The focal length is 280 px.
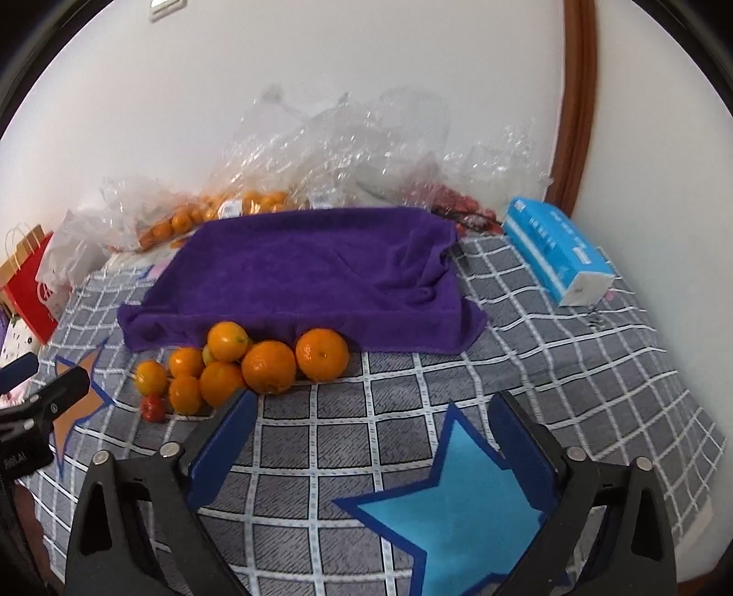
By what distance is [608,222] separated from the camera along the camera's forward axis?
0.379 m

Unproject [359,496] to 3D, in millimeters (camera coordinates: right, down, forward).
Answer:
(-8, 117, 152)

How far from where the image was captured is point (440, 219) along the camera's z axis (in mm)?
349

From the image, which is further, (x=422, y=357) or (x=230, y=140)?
(x=230, y=140)

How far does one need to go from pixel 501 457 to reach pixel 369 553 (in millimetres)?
111

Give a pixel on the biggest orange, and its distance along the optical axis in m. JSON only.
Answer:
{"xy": [322, 353], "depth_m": 0.205}

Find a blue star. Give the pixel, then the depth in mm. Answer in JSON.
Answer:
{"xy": [458, 504], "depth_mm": 145}

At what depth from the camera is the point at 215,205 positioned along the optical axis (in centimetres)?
41.6

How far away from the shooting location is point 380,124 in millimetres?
263

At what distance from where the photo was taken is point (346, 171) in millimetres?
357

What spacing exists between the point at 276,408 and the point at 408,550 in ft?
0.459

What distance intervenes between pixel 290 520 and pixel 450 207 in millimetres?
418

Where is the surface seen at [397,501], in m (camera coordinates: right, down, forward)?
(0.016, 0.119, 0.149)

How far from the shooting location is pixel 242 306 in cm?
27.4

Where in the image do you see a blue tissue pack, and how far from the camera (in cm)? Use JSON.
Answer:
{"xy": [557, 250], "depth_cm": 26.1}

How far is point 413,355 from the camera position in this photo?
233 mm

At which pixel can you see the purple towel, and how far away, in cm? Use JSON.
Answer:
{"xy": [312, 275], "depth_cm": 30.9}

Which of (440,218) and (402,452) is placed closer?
(402,452)

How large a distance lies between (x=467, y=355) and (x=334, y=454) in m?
0.136

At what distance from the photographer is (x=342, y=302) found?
0.276 metres

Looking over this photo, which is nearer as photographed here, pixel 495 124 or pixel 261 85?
pixel 261 85
